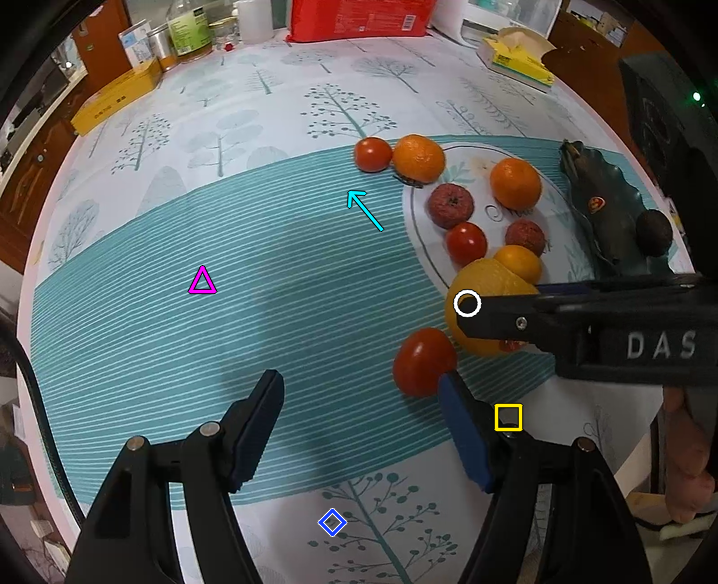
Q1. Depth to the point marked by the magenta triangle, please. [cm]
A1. about 15.9 cm

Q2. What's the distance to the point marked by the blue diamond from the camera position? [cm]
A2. about 11.9 cm

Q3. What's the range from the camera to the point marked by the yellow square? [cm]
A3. about 14.4 cm

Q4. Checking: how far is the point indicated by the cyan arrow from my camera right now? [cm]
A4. about 18.6 cm

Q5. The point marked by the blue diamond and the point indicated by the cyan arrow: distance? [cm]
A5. about 21.3 cm

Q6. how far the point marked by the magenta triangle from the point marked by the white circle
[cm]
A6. about 15.6 cm

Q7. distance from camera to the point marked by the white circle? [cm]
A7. about 11.3 cm

